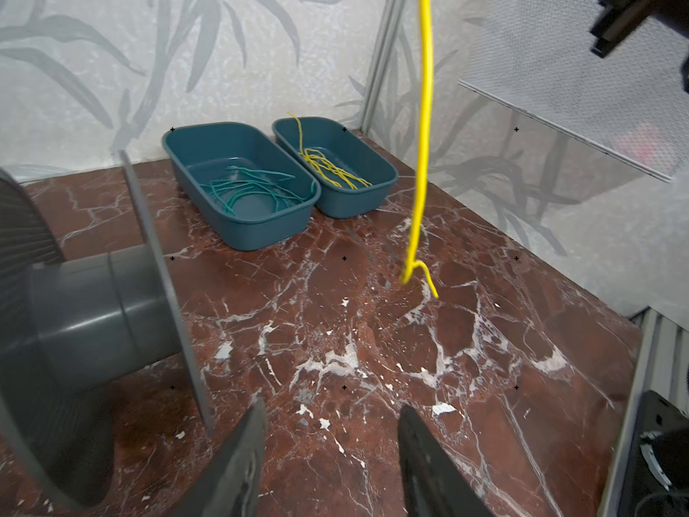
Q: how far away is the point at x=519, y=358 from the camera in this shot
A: 39.7 cm
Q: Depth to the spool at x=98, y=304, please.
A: 16.6 cm
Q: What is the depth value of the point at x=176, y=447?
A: 23.8 cm
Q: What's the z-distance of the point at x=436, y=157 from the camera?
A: 74.5 cm
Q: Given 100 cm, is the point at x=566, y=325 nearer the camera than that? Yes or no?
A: Yes
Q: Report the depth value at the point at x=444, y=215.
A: 60.0 cm
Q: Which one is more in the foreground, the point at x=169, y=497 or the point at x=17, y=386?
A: The point at x=17, y=386
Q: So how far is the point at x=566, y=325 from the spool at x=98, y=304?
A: 57.8 cm
